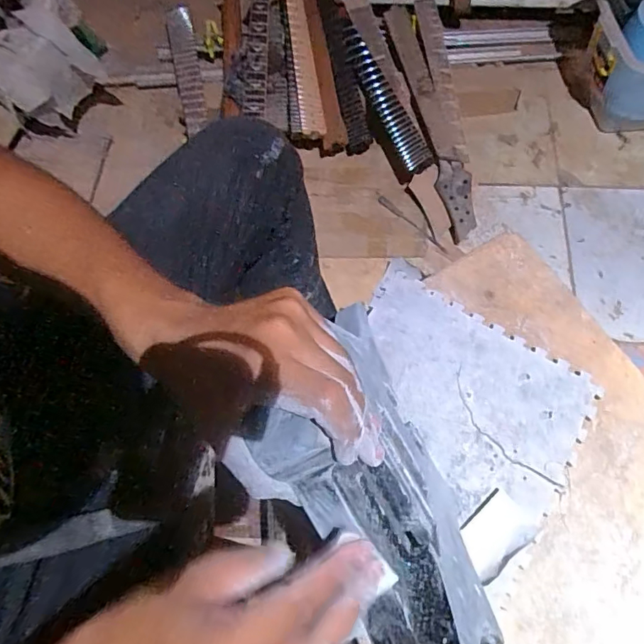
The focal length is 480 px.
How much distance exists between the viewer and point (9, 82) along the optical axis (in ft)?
3.61

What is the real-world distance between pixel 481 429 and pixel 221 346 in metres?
0.39

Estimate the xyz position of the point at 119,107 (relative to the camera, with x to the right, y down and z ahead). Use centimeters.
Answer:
(-50.6, -55.9, 130.1)

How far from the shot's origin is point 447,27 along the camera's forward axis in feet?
4.23

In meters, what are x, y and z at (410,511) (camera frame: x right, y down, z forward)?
(0.066, 0.133, 0.345)

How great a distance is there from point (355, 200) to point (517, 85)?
53.2 centimetres

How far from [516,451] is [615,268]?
68.5cm

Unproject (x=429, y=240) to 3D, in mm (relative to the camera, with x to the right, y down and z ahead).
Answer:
(257, -191, 1077)

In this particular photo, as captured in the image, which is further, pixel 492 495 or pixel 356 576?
pixel 492 495

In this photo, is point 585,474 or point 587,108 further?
point 587,108

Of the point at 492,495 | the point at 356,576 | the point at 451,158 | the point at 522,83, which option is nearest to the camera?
the point at 356,576

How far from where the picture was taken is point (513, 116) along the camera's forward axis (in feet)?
3.73

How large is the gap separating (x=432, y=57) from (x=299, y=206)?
0.82m

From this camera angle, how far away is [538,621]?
0.50 m

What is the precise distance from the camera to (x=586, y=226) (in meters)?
1.03

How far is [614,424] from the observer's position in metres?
0.54

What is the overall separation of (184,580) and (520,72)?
1.32 meters

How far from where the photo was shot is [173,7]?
54.35 inches

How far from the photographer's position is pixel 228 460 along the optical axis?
0.930 ft

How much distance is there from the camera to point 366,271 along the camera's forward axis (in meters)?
1.10

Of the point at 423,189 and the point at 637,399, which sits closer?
the point at 637,399

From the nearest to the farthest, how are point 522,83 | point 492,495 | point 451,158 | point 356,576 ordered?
1. point 356,576
2. point 492,495
3. point 451,158
4. point 522,83

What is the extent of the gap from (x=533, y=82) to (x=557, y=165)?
0.796 ft
